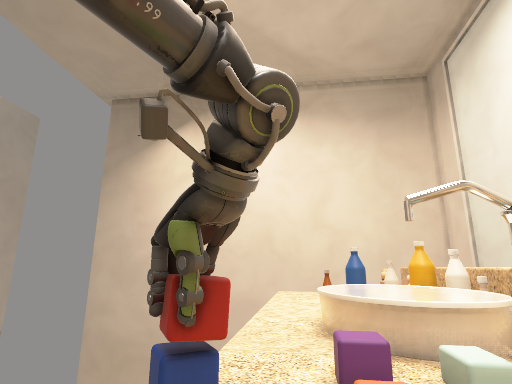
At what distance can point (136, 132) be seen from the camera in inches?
118.78

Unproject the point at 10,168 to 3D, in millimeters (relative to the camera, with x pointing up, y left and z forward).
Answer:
(247, 2579, 3269)

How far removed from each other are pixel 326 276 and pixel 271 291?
1.102m

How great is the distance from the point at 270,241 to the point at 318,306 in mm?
1438

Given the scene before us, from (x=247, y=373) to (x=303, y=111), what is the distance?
2621mm

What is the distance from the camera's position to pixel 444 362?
386mm

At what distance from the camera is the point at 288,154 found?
2.743m

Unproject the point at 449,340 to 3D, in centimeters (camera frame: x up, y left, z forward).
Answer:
(-23.0, -30.0, 48.3)

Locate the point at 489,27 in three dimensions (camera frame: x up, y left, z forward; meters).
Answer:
(0.909, -1.290, 1.720)

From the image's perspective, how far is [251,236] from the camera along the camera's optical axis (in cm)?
262.1

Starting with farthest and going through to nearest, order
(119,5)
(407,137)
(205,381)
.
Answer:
(407,137), (205,381), (119,5)

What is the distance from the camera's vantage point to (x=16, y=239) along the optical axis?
3.315 metres

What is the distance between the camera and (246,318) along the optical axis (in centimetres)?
247.5

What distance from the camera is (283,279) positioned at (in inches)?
98.57

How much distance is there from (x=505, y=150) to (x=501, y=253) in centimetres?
54.9

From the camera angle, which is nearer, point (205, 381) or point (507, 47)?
point (205, 381)

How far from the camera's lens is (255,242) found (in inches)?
102.55

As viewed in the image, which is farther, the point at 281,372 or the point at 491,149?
the point at 491,149

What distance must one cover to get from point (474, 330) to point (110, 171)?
3043 mm

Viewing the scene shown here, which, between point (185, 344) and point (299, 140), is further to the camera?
point (299, 140)

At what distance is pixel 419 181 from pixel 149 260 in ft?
7.740

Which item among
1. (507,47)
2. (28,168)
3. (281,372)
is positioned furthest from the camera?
(28,168)

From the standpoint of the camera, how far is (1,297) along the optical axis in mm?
3132
